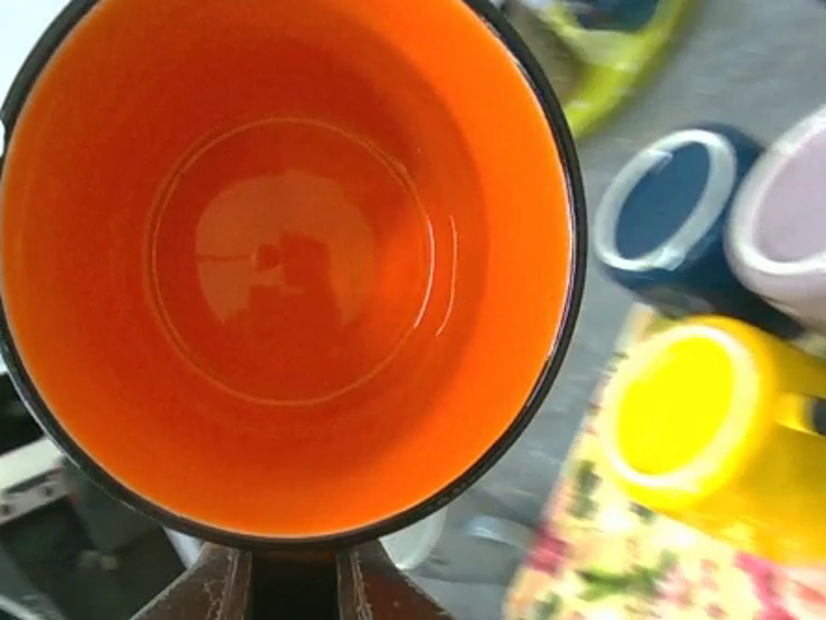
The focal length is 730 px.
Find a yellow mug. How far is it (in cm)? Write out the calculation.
Pixel: (741, 435)
Edge pixels: (711, 536), (797, 347)
Apparent size = √((797 − 711)² + (536 − 347)²) = 208 px
Actual size ≈ 8.0 cm
Distance = focal length × actual size ÷ apparent size = 730 × 8.0 ÷ 208 = 28.1 cm
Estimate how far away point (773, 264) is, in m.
0.269
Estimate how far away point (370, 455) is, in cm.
13.5
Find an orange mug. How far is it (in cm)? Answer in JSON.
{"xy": [286, 221], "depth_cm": 15.1}
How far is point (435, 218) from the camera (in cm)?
14.4
